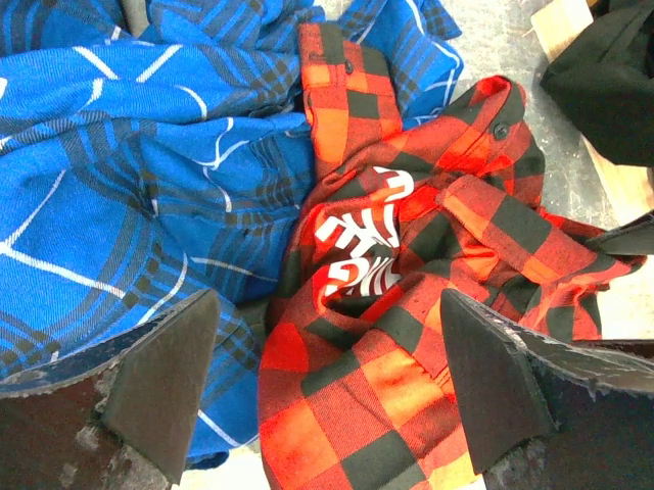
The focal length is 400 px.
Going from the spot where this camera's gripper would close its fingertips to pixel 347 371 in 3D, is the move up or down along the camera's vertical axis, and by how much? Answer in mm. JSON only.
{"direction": "down", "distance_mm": 51}

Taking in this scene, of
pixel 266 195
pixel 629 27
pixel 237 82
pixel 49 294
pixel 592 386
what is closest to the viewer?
pixel 592 386

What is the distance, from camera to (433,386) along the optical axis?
223 millimetres

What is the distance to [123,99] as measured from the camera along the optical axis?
6.79 inches

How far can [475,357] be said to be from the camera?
0.11 meters

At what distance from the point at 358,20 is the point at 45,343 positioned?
0.32 m

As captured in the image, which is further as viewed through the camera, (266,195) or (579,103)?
(579,103)

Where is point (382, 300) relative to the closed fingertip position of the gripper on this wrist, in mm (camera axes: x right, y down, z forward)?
(34, 17, 108)

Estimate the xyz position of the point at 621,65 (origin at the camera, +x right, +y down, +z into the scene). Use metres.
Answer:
(0.294, -0.182, 0.402)

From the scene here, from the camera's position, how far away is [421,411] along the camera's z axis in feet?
0.71

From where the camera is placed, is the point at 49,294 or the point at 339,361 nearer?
the point at 49,294

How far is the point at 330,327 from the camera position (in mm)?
241

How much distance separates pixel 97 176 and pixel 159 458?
0.15 meters

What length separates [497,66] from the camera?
44.3 cm

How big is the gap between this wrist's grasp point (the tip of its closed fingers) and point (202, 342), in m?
0.05

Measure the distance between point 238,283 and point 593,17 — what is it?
0.51m

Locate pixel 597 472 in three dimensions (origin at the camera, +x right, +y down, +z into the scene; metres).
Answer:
(0.043, 0.037, 0.064)

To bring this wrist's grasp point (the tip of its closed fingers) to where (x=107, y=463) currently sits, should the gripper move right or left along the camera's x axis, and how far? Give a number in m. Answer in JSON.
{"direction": "left", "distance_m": 0.041}

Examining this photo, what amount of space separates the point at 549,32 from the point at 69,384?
0.57 m

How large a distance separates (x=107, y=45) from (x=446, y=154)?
0.23 m

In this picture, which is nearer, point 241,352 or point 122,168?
point 122,168

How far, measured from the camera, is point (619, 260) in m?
0.31

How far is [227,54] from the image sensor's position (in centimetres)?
22.9

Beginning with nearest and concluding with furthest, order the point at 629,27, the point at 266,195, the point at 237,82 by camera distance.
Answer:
the point at 237,82 < the point at 266,195 < the point at 629,27

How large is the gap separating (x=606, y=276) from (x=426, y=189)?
0.16 m

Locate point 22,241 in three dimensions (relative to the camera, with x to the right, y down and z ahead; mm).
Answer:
(-129, -1, 164)

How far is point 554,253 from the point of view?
0.28m
